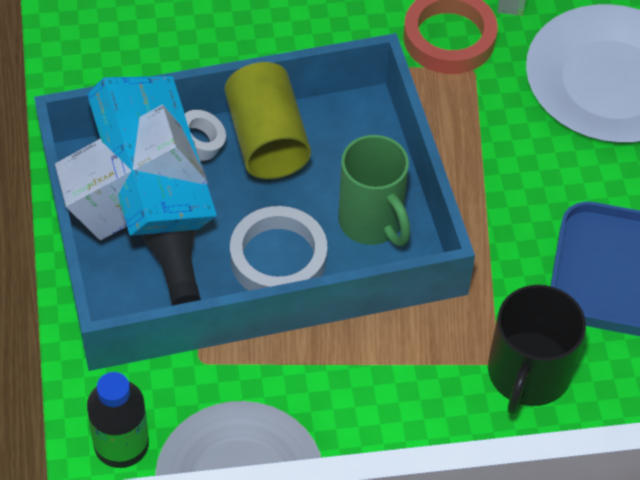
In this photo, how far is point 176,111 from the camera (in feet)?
5.99

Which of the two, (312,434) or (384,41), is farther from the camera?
(384,41)

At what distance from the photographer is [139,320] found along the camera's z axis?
1.73 m

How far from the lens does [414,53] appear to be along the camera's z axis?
2012mm

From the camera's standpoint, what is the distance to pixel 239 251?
1.84 m

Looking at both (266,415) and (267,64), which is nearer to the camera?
(266,415)

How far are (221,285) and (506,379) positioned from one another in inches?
12.36

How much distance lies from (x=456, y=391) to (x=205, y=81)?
437mm

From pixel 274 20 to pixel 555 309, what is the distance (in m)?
0.52

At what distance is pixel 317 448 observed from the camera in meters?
1.72

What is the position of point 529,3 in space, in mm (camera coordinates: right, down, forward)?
(245, -277, 2073)

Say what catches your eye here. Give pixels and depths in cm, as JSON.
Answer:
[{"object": "bottle", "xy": [118, 421], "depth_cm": 165.6}]

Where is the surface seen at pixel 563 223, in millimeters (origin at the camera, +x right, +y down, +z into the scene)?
(259, -18, 1879)

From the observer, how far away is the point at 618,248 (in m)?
1.88

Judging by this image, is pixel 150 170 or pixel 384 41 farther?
pixel 384 41

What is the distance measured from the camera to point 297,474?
1.24 m

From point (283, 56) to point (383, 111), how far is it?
0.14 m

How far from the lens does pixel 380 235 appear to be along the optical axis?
73.32 inches
